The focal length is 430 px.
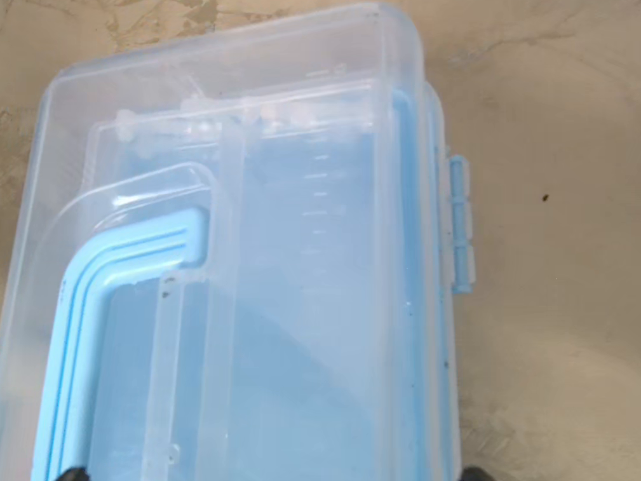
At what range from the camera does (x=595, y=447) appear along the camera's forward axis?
0.20 m

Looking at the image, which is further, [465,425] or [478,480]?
[465,425]

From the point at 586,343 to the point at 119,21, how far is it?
0.37 m

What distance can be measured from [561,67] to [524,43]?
0.076ft

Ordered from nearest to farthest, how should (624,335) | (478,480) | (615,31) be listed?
(478,480)
(624,335)
(615,31)

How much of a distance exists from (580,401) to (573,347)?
0.02 metres

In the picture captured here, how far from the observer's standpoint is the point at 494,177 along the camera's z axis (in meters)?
0.24

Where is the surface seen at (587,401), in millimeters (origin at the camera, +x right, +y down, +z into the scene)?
(118, 68, 205)

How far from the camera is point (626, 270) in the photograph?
21.6cm

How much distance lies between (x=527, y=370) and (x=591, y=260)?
5.8 centimetres

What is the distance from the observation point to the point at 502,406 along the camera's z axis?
21.0 cm

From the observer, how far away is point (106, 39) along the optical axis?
0.33 metres

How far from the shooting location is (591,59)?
246 millimetres

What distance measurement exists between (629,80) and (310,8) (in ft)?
0.61

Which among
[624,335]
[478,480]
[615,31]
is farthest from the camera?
[615,31]

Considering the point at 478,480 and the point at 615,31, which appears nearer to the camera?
the point at 478,480

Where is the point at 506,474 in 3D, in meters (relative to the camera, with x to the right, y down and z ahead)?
(0.083, 0.100, 0.203)

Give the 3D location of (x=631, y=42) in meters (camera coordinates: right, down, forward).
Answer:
(0.158, -0.095, 0.244)

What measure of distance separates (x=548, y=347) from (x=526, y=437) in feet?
0.13

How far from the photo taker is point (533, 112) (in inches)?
9.62

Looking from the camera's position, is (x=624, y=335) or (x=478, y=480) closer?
(x=478, y=480)

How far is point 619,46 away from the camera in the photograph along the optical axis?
24.5 centimetres

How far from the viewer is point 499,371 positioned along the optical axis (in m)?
0.21
